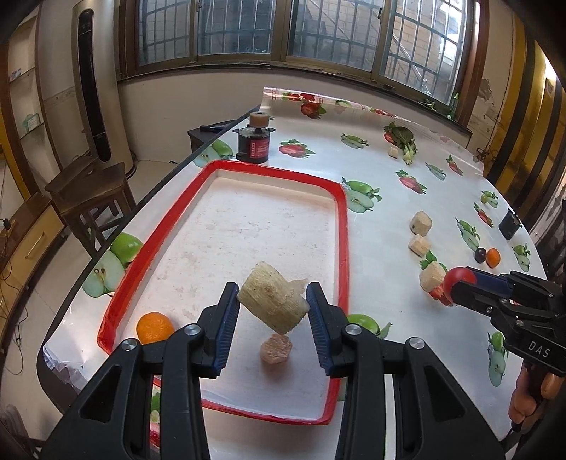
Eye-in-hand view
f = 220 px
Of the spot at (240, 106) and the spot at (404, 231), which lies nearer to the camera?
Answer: spot at (404, 231)
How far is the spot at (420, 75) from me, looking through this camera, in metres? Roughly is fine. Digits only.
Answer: 0.97
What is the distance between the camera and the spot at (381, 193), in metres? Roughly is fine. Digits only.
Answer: 0.36
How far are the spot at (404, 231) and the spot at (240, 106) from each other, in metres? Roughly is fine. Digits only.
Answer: 1.40
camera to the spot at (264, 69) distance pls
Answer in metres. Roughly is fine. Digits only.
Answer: 1.09
